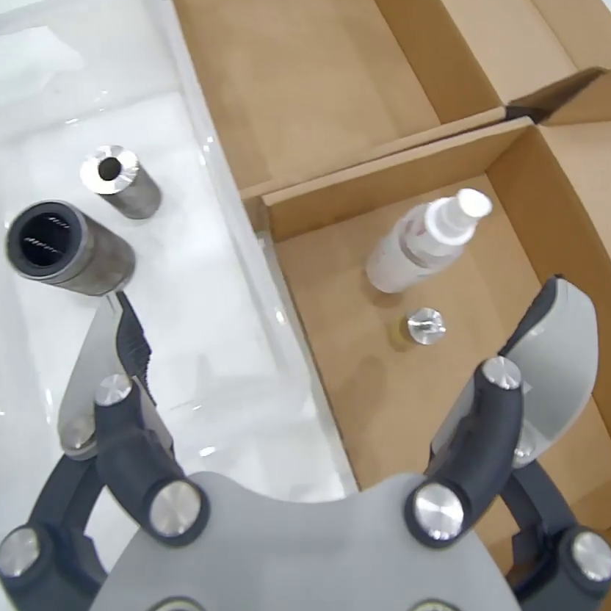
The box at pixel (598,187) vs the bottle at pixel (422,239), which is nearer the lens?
bottle
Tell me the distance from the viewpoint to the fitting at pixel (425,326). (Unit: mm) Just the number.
260
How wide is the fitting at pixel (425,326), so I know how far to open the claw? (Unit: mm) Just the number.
28
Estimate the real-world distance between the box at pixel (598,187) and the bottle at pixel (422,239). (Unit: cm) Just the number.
17.7
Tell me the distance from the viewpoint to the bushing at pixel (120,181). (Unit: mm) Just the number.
239
